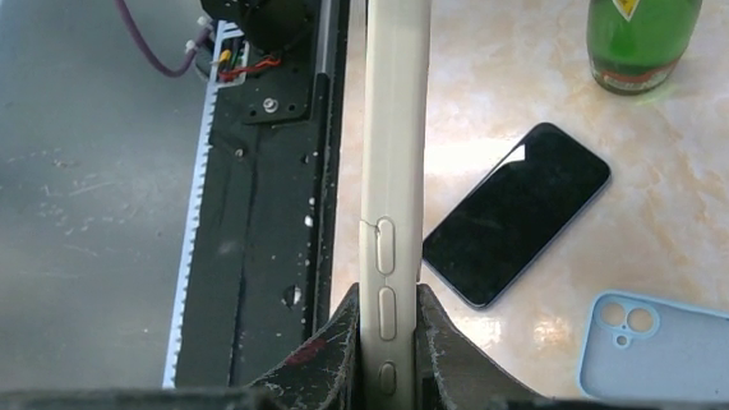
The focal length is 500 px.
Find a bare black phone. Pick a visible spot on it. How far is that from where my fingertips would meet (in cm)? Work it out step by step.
Where the fingertips would meet: pixel (395, 297), depth ≈ 14.9 cm
Bare black phone: pixel (506, 221), depth ≈ 37.5 cm
Forward = object depth - fingertip depth = 37.5 - 14.9 = 22.6 cm
Right of the fingertips ≈ 7.7 cm
Down from the fingertips ≈ -2.6 cm
Distance = √(forward² + right² + down²) = √(22.6² + 7.7² + (-2.6)²) = 24.0 cm
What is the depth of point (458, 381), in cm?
8.0
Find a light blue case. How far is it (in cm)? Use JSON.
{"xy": [696, 355], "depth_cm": 32.0}
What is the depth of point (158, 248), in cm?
46.0
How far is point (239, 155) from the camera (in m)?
0.46
